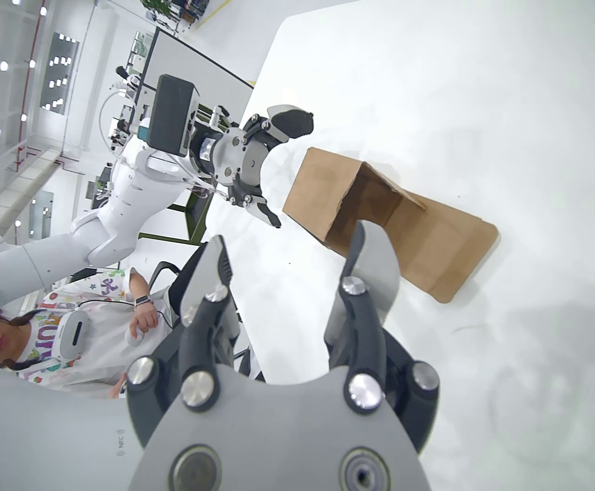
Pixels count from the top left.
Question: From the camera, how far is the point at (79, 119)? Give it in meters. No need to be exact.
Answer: 4.60 m

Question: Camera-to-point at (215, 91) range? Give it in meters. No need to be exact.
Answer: 1.41 m

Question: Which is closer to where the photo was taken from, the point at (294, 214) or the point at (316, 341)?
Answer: The point at (294, 214)

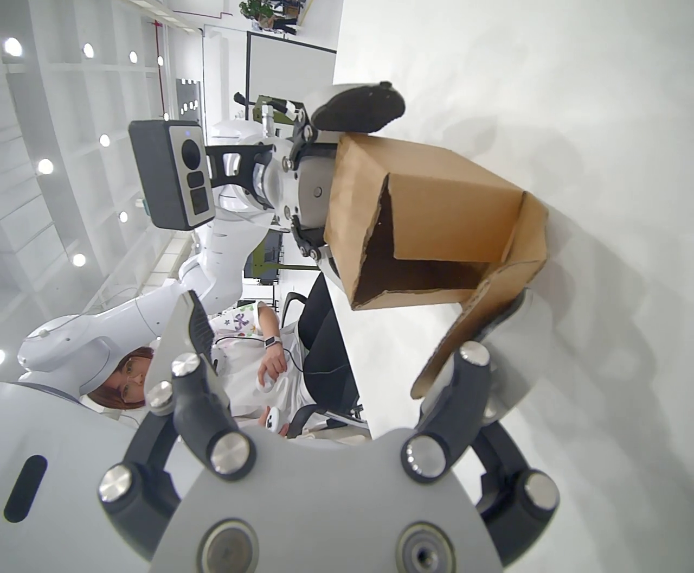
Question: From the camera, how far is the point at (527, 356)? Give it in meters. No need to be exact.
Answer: 0.08 m

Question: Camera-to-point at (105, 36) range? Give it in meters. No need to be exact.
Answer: 4.11 m

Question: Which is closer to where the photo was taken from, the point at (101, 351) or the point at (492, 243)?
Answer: The point at (492, 243)

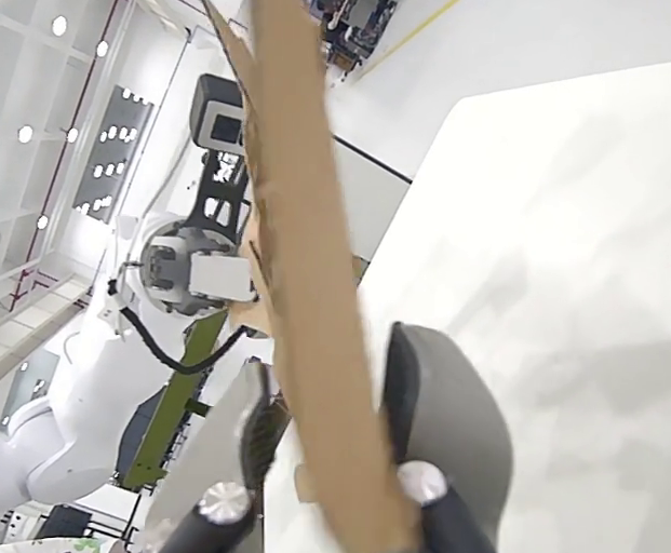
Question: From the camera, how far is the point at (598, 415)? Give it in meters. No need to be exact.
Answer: 0.24 m

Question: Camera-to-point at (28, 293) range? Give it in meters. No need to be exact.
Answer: 6.71 m

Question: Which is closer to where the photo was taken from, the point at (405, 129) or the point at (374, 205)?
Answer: The point at (374, 205)

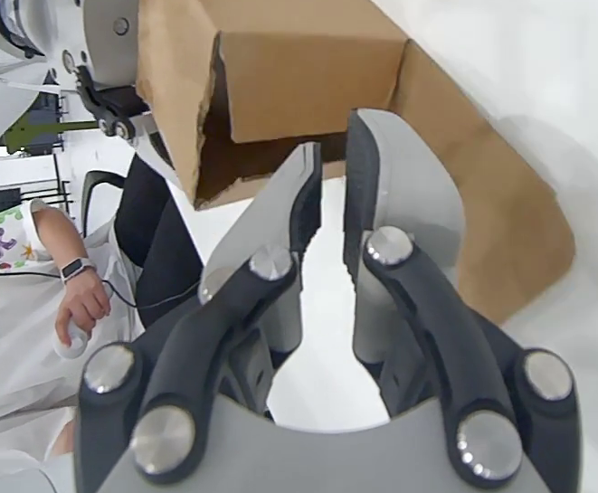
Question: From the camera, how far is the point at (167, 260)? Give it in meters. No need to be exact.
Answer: 0.82 m

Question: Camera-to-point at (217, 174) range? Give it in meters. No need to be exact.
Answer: 0.17 m

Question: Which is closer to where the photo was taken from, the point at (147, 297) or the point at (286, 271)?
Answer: The point at (286, 271)

